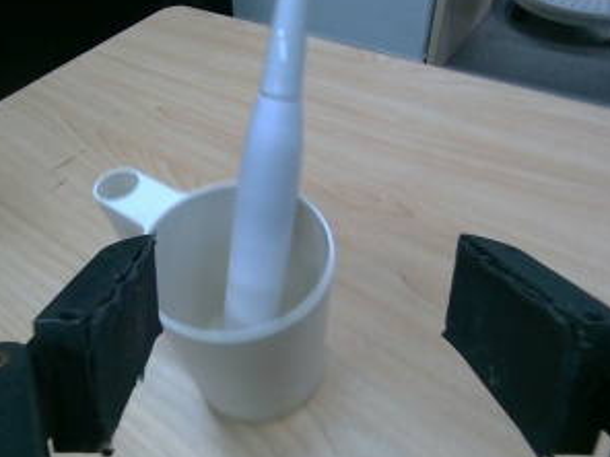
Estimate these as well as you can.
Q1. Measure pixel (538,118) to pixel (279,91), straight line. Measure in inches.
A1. ~11.7 in

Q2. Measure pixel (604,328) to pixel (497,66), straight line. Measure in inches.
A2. ~64.1 in

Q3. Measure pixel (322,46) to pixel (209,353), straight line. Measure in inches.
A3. ~15.8 in

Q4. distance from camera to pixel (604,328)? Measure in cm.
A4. ~6.7 cm

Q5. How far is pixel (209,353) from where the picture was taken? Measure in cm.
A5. ~15.3 cm

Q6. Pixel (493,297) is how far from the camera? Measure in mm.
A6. ~85 mm

